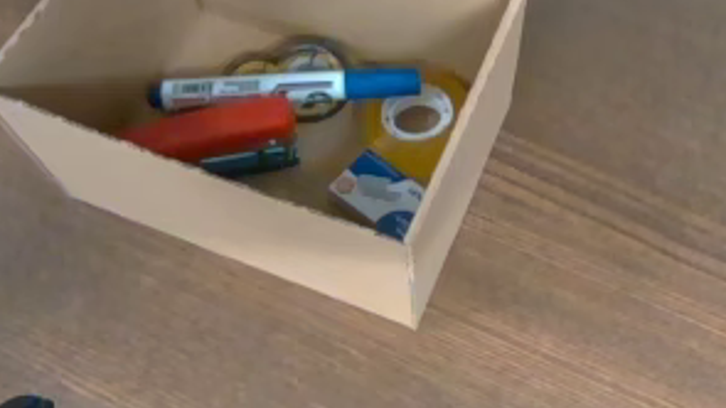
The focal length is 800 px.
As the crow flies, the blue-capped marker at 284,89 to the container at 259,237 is 91 millimetres.
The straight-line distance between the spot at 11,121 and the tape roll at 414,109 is 186 millimetres.
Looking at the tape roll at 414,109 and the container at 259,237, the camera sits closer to the container.
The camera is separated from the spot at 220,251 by 401 millimetres.
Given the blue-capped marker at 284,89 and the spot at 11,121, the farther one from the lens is the blue-capped marker at 284,89.
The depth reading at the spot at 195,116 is 394 millimetres.
